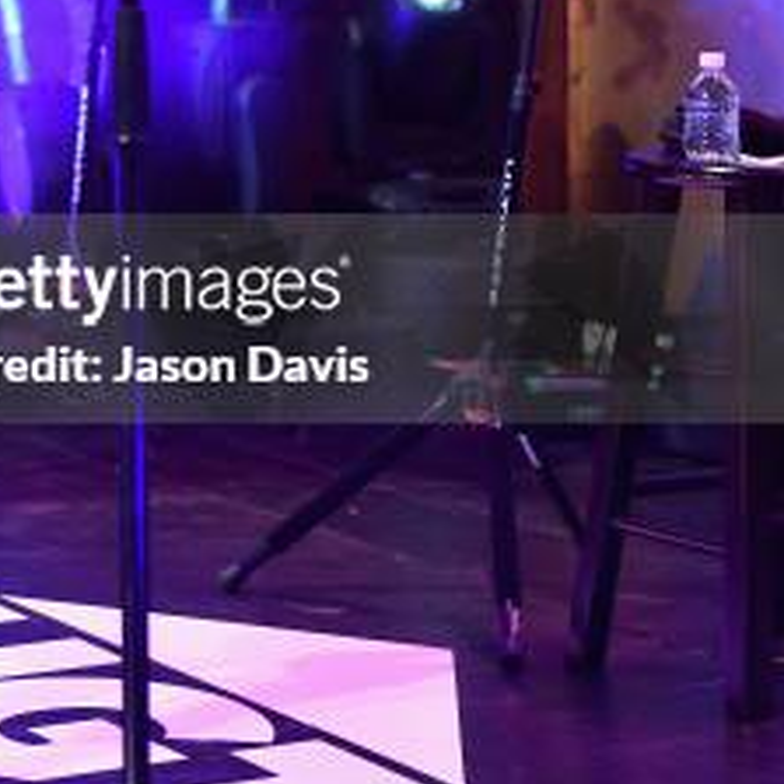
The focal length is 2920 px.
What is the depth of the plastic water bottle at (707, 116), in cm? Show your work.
Edges: (710, 50), (710, 168)
Actual size ≈ 15.8 cm
Apparent size = 168 - 50 = 118 px
Depth = focal length · actual size / apparent size = 2920 · 15.8 / 118 = 391.0 cm
